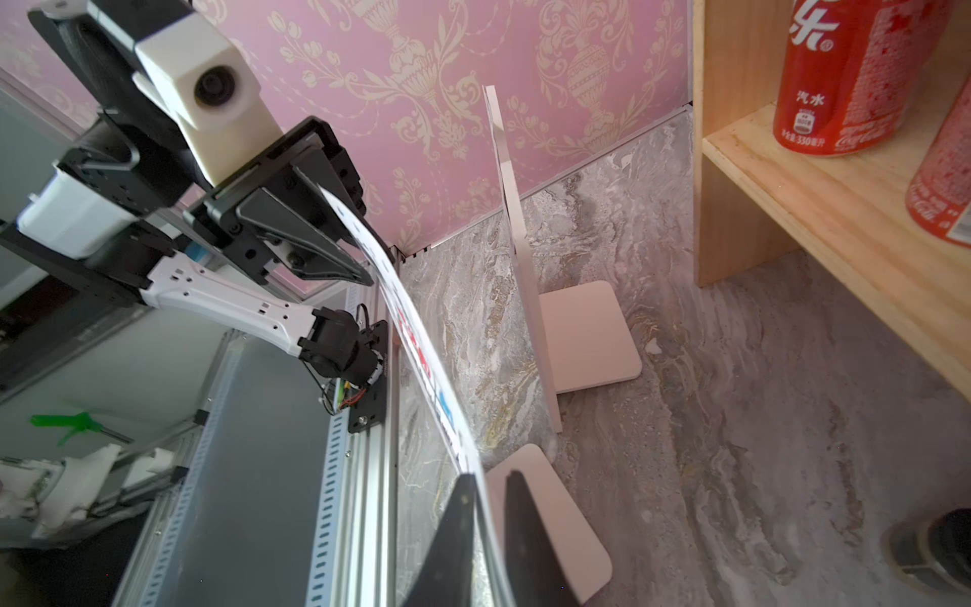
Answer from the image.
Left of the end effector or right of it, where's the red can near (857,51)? right
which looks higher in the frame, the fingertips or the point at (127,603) the fingertips
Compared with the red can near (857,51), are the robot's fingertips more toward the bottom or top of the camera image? bottom
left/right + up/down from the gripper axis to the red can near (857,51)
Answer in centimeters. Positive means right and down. (19.6, -11.6)
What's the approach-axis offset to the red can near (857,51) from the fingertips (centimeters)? 15.5
